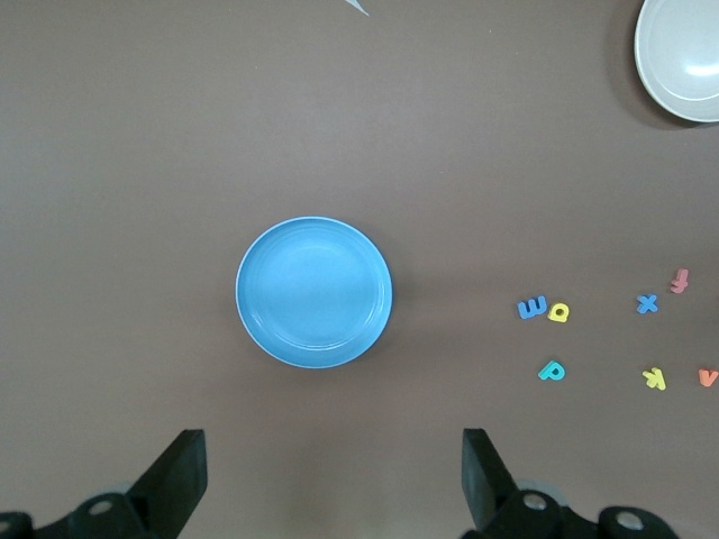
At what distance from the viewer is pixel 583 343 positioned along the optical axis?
0.60m

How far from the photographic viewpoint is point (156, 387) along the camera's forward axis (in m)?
0.60

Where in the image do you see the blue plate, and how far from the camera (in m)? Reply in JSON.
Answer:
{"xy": [316, 292], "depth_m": 0.571}

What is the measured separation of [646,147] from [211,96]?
0.55 m

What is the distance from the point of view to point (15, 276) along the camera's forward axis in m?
0.56

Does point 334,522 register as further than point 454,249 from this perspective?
Yes

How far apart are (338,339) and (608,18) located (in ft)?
1.70

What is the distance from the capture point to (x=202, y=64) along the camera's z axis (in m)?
0.52

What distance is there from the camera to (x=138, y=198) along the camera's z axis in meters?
0.55

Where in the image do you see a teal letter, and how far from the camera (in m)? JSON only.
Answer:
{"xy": [551, 368], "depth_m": 0.600}

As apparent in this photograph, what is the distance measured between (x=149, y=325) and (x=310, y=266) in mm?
231

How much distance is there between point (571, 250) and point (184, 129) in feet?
1.70

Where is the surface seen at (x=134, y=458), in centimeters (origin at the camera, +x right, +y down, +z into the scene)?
(-32.7, 26.3, 61.7)

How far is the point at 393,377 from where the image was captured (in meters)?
0.60

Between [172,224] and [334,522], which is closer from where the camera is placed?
[172,224]

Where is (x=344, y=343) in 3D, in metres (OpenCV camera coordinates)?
(-0.025, 0.091, 0.579)

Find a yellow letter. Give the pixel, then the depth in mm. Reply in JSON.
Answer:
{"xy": [558, 313], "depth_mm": 588}

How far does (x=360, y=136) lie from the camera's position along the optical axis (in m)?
0.54

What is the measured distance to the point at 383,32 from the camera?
51.9 centimetres

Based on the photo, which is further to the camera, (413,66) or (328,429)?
(328,429)
